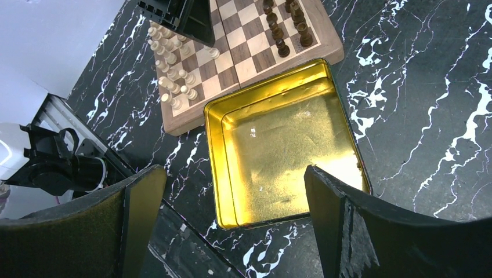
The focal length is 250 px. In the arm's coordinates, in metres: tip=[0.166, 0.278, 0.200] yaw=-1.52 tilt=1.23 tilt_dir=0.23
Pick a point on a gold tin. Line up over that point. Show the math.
Gold tin: at (279, 130)
Where the gripper would land: (306, 197)
Gap right in the image ≈ -0.028 m
Gap up in the image ≈ 0.091 m
Image right, in the arm's axes = (cos(yaw), sin(yaw)) = (cos(-1.52), sin(-1.52)) = (0.051, -0.999)
Image up, in the arm's axes = (-sin(yaw), cos(yaw)) = (0.999, 0.051)
Move = gap right · image right + gap up · image up = -0.028 · (0.051, -0.999) + 0.091 · (0.999, 0.051) = (0.089, 0.033) m
Goal = tip + move = (0.166, 0.278) + (0.089, 0.033) = (0.255, 0.311) m
Length of the move = √(0.089² + 0.033²) = 0.095 m
Lined up before the move (within 0.02 m)? 0.095 ≥ 0.02, so no
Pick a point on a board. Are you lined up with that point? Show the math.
Board: at (248, 62)
Where the gripper would land: (306, 197)
Gap right in the image ≈ -0.060 m
Gap up in the image ≈ 0.192 m
Image right, in the arm's axes = (cos(yaw), sin(yaw)) = (cos(-1.52), sin(-1.52)) = (0.051, -0.999)
Image up, in the arm's axes = (-sin(yaw), cos(yaw)) = (0.999, 0.051)
Move = gap right · image right + gap up · image up = -0.060 · (0.051, -0.999) + 0.192 · (0.999, 0.051) = (0.189, 0.070) m
Goal = tip + move = (0.166, 0.278) + (0.189, 0.070) = (0.355, 0.348) m
Length of the move = √(0.189² + 0.070²) = 0.202 m
Lined up (within 0.02 m)? 0.202 ≥ 0.02, so no
